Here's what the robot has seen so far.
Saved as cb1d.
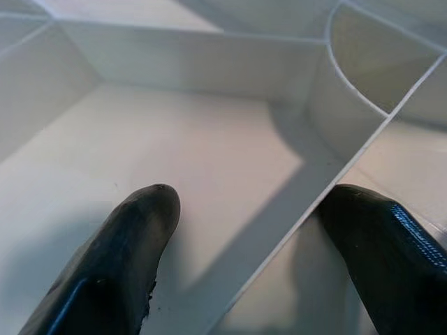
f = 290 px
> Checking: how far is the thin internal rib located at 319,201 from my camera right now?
~0.090 m
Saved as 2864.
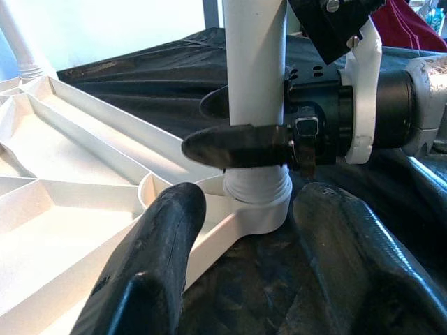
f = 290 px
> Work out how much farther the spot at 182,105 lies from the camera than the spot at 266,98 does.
~0.217 m
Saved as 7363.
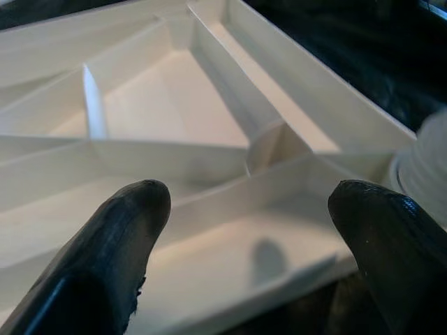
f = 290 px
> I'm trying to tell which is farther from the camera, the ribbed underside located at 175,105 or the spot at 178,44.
The spot at 178,44
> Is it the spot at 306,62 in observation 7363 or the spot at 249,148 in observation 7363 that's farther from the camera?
The spot at 306,62 in observation 7363
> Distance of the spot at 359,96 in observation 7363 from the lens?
~0.170 m
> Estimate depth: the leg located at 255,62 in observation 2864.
~0.154 m
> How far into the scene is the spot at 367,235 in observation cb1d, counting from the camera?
~0.072 m
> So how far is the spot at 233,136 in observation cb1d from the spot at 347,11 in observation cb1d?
~0.063 m
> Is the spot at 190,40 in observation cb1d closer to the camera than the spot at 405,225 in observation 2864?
Yes
